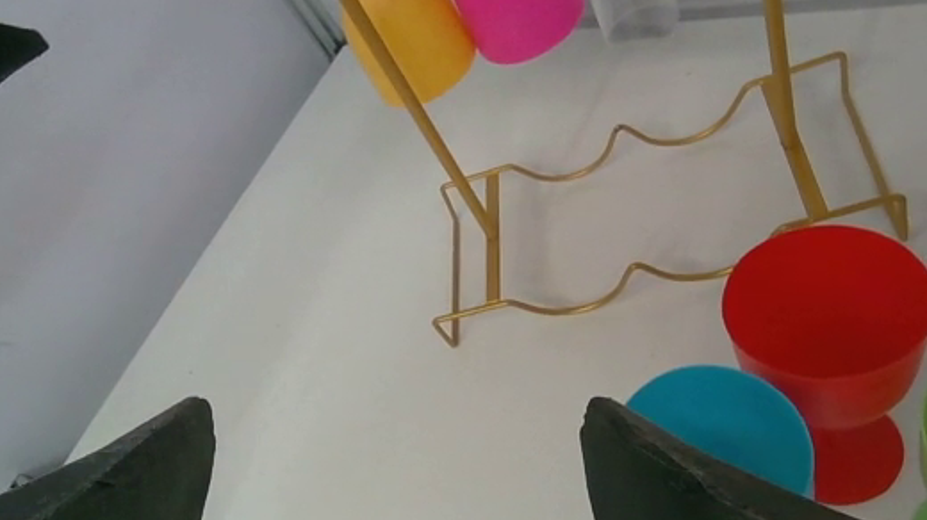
Q1. Once the photo is flipped top to bottom, which side of the frame holds the red disc @ (860, 460), right or left?
Options: left | right
A1. right

Q2. If the robot grabbed at the view's centre and missed the red disc @ (860, 460), which way should the next attempt move, right or left?
Options: left | right
A2. right

